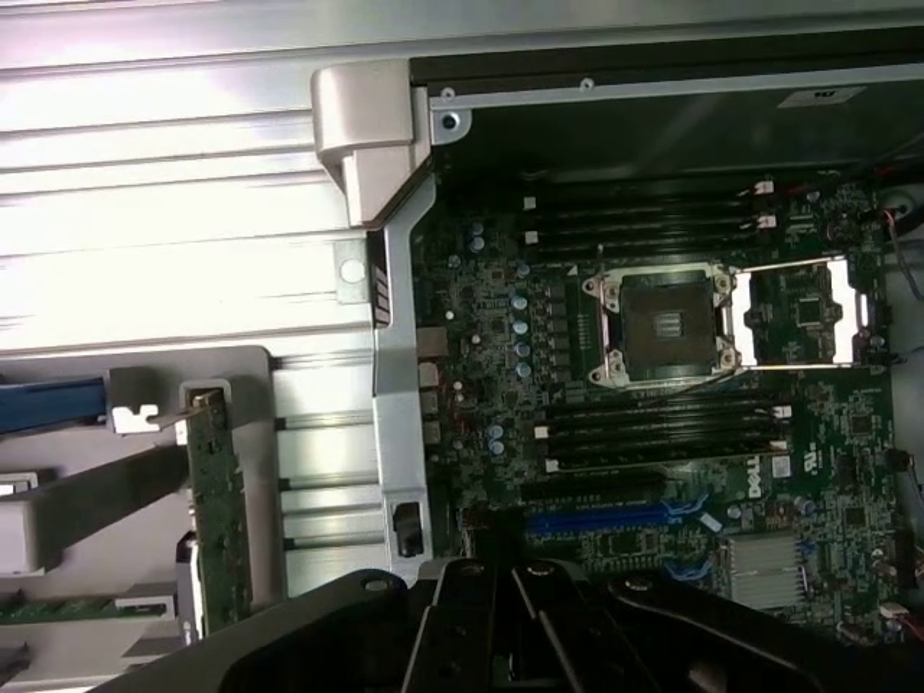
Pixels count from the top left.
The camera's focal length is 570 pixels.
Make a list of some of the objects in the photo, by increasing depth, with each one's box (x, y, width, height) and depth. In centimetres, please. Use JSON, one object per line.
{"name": "grey plastic part", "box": [310, 59, 120, 169], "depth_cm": 20.1}
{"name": "grey plastic part", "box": [374, 175, 62, 405], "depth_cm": 20.3}
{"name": "grey plastic part", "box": [0, 448, 188, 125], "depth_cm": 22.8}
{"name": "silver metal heatsink", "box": [729, 533, 75, 76], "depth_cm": 35.4}
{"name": "green computer motherboard", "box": [413, 173, 502, 469], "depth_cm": 35.5}
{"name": "grey plastic part", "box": [0, 346, 286, 260], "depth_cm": 36.6}

